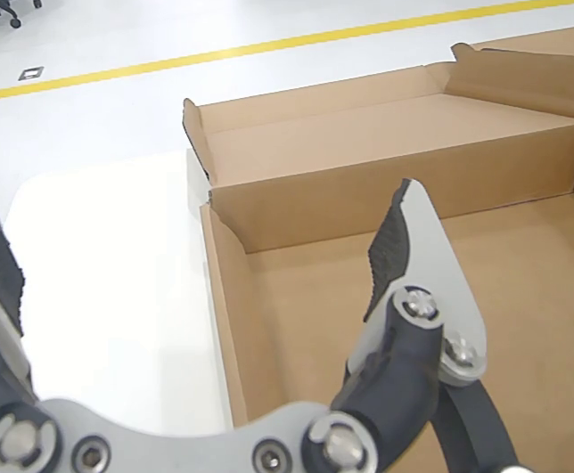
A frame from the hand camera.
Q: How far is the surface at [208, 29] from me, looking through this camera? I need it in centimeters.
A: Its depth is about 213.7 cm.
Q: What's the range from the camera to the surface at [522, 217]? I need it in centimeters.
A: I'd say 40.1 cm.
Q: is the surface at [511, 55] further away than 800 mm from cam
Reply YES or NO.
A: NO
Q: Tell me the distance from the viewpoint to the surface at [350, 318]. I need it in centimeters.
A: Maybe 33.9 cm.
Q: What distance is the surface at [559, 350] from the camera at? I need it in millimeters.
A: The depth is 327 mm.
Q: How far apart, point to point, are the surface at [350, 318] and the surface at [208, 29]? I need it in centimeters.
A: Somewhere around 218.5 cm.
